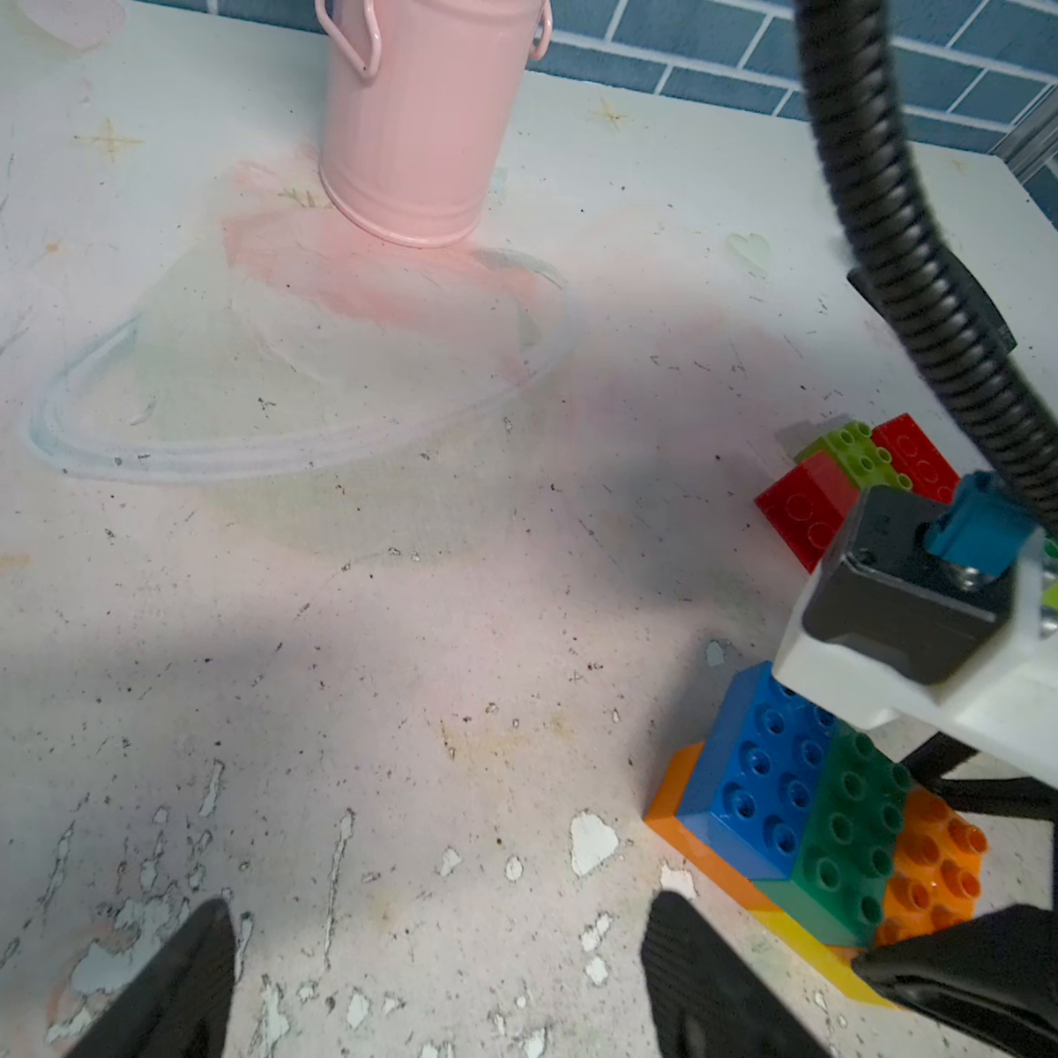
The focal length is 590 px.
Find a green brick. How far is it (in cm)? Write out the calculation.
Location: (827, 894)
Edges: (805, 927), (894, 763)
Span in pixels = sqrt((894 - 805)^2 + (927 - 763)^2) = 187 px
Actual span ≈ 6.2 cm
Distance = focal length * actual span / span in pixels = 590 * 6.2 / 187 = 19.6 cm
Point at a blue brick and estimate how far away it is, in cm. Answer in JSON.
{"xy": [751, 791], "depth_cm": 19.7}
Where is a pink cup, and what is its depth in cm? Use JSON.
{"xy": [428, 82], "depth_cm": 25.2}
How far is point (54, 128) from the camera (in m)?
0.29
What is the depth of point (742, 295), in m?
0.38
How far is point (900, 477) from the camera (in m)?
0.31
